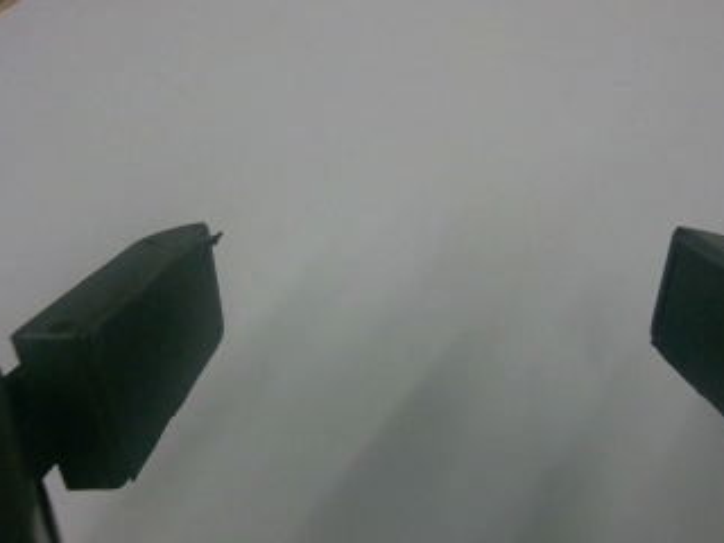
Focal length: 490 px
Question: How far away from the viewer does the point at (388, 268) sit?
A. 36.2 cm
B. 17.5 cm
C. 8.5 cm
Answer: B

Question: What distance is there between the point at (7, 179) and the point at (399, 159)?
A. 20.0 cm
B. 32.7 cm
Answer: A

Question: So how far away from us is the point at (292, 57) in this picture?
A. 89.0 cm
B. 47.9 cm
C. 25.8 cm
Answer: C

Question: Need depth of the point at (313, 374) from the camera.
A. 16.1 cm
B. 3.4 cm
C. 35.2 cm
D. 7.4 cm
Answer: A

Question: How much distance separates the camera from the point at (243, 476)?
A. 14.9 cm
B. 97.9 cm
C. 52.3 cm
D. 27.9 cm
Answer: A

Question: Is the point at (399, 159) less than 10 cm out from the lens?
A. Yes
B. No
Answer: B

